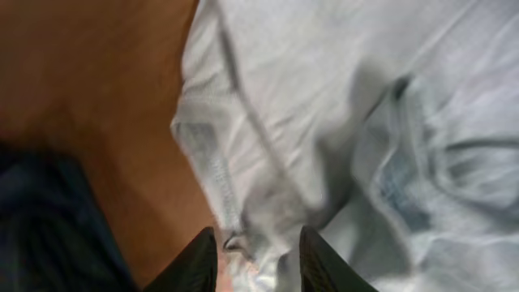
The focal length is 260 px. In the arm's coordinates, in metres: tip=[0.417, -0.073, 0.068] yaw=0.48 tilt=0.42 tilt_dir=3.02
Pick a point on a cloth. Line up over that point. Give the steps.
Cloth: at (330, 148)
Spot straight below the gripper: (300, 177)
Error right in the image ≈ 0.017 m
Error up in the image ≈ 0.019 m
Image right, in the arm's axes = (cos(yaw), sin(yaw)) = (cos(0.48), sin(0.48)) = (0.887, 0.462)
Image up, in the arm's axes = (-sin(yaw), cos(yaw)) = (-0.462, 0.887)
Move = error right · image right + error up · image up = 0.017 · (0.887, 0.462) + 0.019 · (-0.462, 0.887) = (0.006, 0.025) m
Target = tip + move = (0.417, -0.073) + (0.006, 0.025) = (0.423, -0.048) m
Distance to move = √(0.006² + 0.025²) = 0.026 m
Lined up before moving (within 0.02 m)? 0.026 ≥ 0.02, so no
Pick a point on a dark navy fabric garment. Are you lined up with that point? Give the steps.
Dark navy fabric garment: at (60, 255)
Spot straight below the gripper: (300, 177)
Error right in the image ≈ -0.162 m
Error up in the image ≈ -0.067 m
Image right, in the arm's axes = (cos(yaw), sin(yaw)) = (cos(0.48), sin(0.48)) = (0.887, 0.462)
Image up, in the arm's axes = (-sin(yaw), cos(yaw)) = (-0.462, 0.887)
Move = error right · image right + error up · image up = -0.162 · (0.887, 0.462) + (-0.067) · (-0.462, 0.887) = (-0.113, -0.134) m
Target = tip + move = (0.417, -0.073) + (-0.113, -0.134) = (0.304, -0.207) m
Distance to move = √((-0.113)² + (-0.134)²) = 0.175 m
Lined up (within 0.02 m)? 0.175 ≥ 0.02, so no
